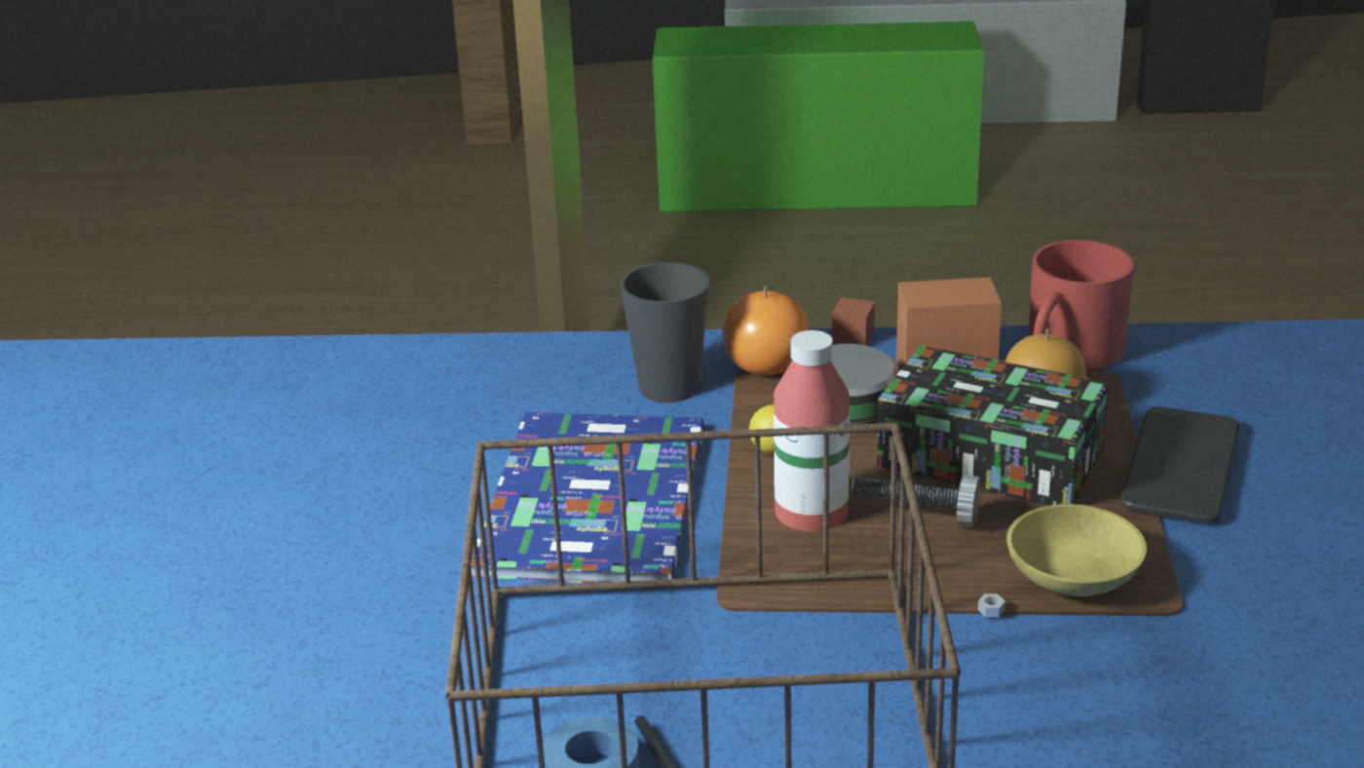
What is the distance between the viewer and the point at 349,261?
11.679 feet

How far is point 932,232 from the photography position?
3581mm

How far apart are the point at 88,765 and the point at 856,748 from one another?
1.645 feet

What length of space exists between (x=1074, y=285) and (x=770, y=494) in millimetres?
333

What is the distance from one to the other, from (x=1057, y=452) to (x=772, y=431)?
0.819ft

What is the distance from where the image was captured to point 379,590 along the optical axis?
4.536 feet

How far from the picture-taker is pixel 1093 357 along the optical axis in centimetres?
161.6

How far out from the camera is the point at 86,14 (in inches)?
167.99

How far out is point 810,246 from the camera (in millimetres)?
3548

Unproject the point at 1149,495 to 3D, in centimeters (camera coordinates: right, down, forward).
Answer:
(35.8, 8.5, 143.5)

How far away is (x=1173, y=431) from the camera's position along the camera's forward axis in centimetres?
151.4

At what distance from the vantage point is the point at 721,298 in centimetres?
337.4

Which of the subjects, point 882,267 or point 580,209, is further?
point 882,267

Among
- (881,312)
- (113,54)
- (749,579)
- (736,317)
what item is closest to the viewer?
(749,579)

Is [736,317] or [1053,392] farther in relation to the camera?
[736,317]

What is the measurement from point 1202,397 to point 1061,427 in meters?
0.221

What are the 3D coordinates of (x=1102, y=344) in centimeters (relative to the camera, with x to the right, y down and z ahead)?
(36.1, -3.4, 161.2)
